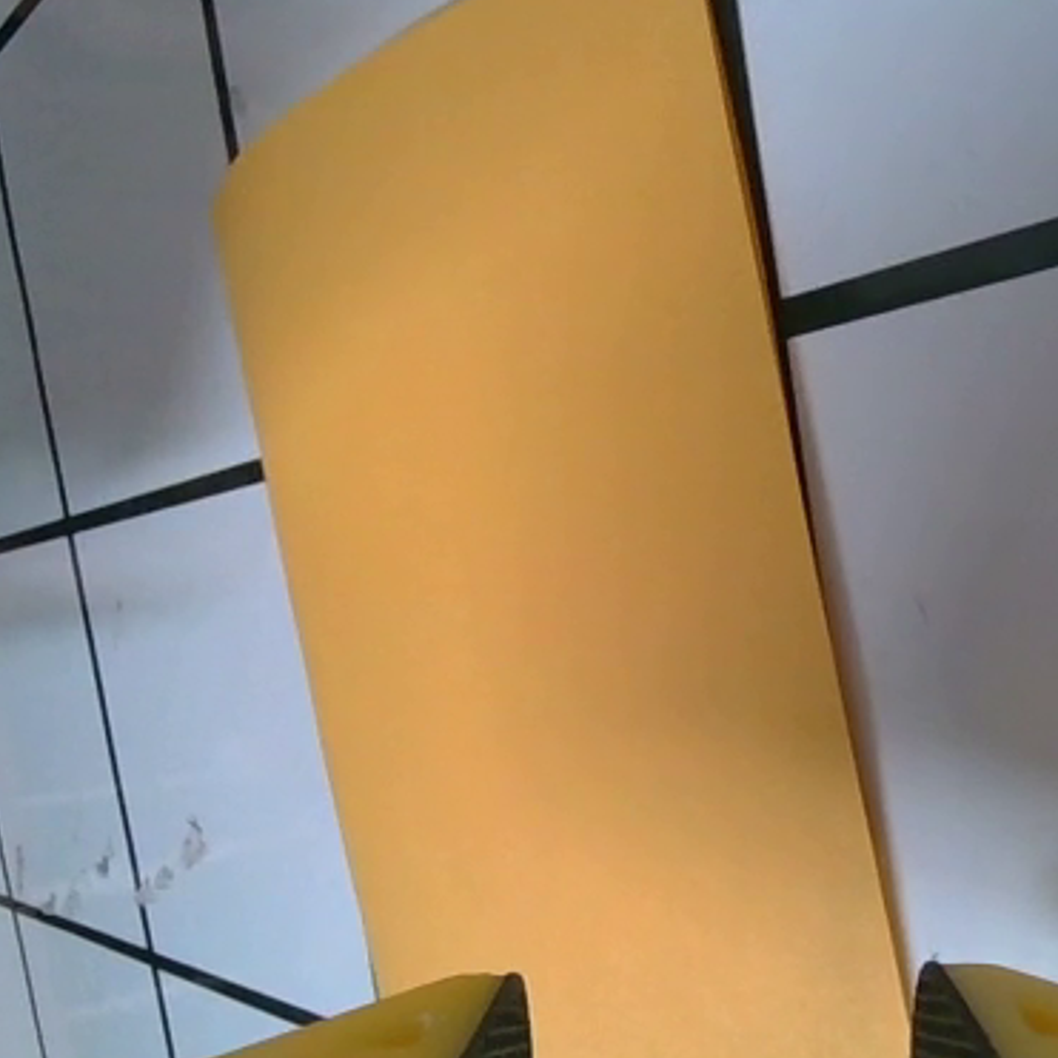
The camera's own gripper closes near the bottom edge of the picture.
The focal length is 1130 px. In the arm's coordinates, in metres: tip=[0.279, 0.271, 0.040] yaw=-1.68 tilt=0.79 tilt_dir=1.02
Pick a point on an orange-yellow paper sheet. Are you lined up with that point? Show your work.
Orange-yellow paper sheet: at (500, 300)
Spot straight below the gripper: (914, 913)
Error right in the picture ≈ -0.059 m
Error up in the picture ≈ 0.066 m
Picture right, in the arm's axes = (cos(yaw), sin(yaw)) = (cos(-1.68), sin(-1.68)) = (-0.109, -0.994)
Picture up, in the arm's axes = (-sin(yaw), cos(yaw)) = (0.994, -0.109)
Move = error right × picture right + error up × picture up = -0.059 × (-0.109, -0.994) + 0.066 × (0.994, -0.109) = (0.072, 0.051) m
New position = tip + move = (0.279, 0.271) + (0.072, 0.051) = (0.351, 0.322) m
Distance to move = √(0.072² + 0.051²) = 0.088 m
Lined up (within 0.02 m)? 0.088 ≥ 0.02, so no
